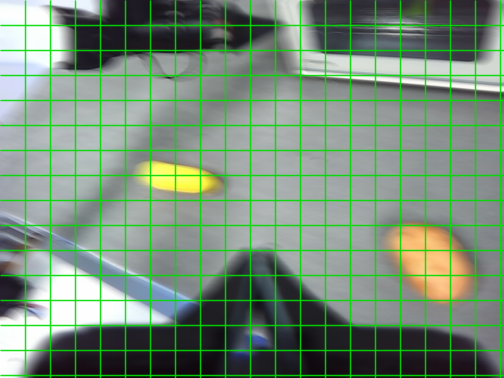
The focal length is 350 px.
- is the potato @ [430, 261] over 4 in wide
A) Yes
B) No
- B) No
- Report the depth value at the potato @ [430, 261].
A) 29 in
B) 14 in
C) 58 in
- B) 14 in
